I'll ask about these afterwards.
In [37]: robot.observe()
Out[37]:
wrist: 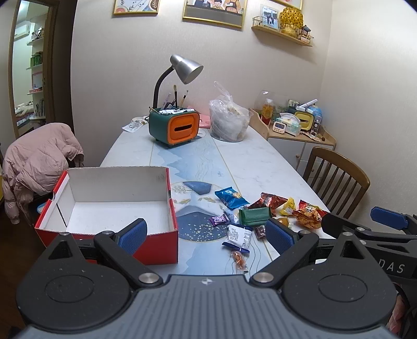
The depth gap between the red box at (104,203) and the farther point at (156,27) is 442 millimeters.
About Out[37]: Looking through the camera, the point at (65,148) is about 908 millimeters away.
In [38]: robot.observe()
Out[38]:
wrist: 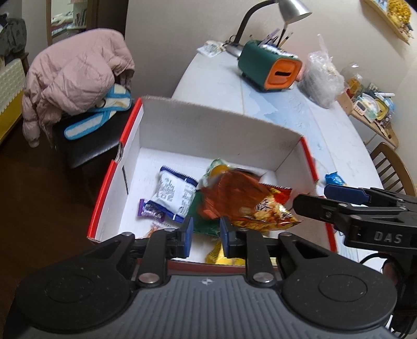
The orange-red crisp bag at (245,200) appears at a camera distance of 243 millimeters.
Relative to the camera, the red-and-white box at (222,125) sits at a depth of 301 millimeters.
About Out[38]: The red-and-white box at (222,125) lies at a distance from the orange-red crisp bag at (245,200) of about 127 millimeters.
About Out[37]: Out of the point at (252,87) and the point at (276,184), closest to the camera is the point at (276,184).
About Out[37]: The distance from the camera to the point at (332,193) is 1044 millimeters.
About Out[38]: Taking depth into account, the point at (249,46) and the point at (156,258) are 653 millimeters apart.
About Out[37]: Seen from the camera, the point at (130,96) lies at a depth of 1126 millimeters.
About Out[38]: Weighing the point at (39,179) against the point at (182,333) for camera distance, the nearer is the point at (182,333).
